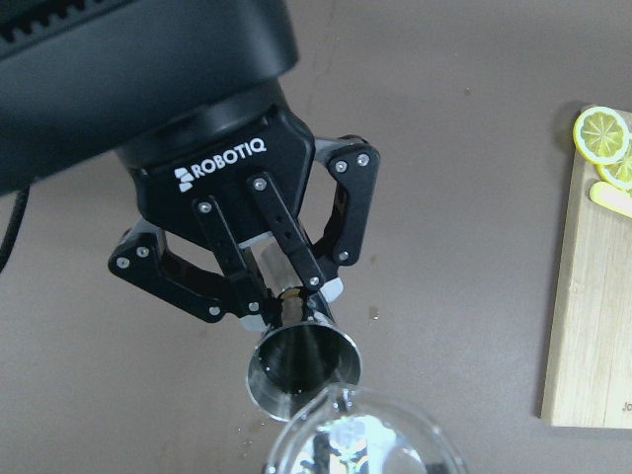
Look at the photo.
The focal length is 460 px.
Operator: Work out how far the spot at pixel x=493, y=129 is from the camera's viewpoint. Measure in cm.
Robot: Looks like 45.7 centimeters.
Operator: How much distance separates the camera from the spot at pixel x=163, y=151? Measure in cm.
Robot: 16.8 centimeters, roughly.
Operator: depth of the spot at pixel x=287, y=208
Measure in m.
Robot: Somewhere near 0.195 meters.
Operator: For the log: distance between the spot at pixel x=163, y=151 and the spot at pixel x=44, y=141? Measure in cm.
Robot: roughly 4.9 centimeters
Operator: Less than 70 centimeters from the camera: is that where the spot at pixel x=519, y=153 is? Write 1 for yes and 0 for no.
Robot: 1
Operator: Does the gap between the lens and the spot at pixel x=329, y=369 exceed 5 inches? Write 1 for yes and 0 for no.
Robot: 1
